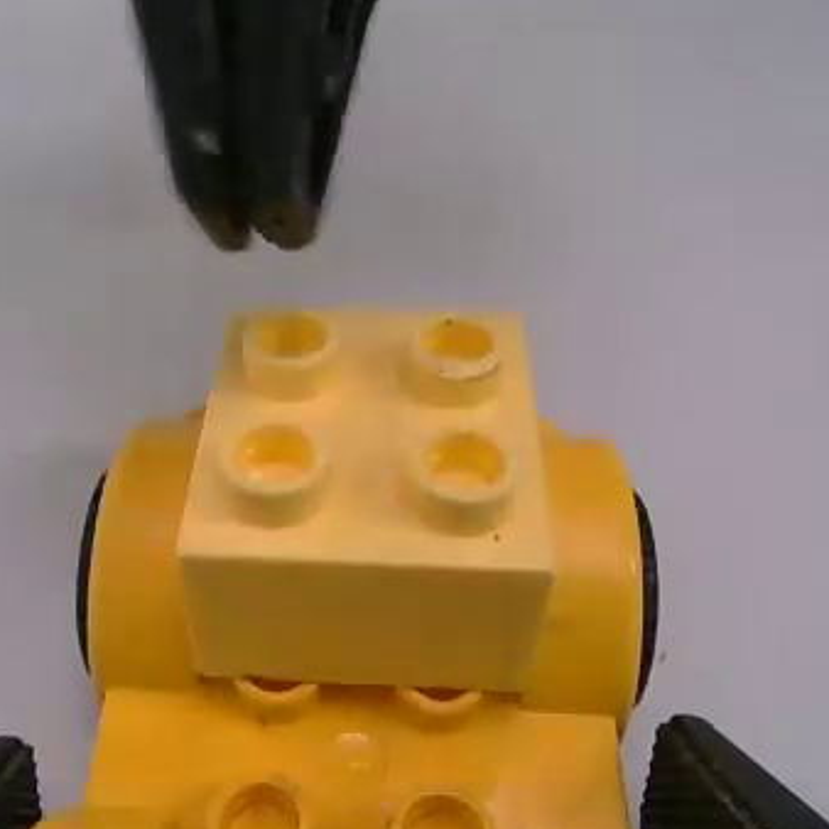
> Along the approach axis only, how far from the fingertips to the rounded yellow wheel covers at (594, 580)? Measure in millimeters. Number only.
8
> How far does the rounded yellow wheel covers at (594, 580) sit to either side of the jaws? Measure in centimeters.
right by 2.6
